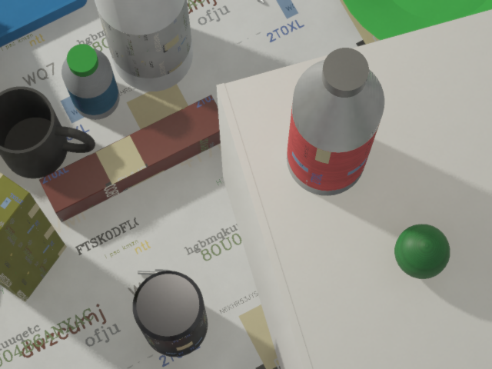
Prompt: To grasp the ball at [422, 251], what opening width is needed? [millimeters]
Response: The true width of the ball at [422, 251] is 41 mm.

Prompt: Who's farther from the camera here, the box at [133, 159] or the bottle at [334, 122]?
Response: Out of the box at [133, 159] and the bottle at [334, 122], the one further from the camera is the box.

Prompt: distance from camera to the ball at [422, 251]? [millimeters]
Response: The picture puts the ball at [422, 251] at a depth of 872 mm.

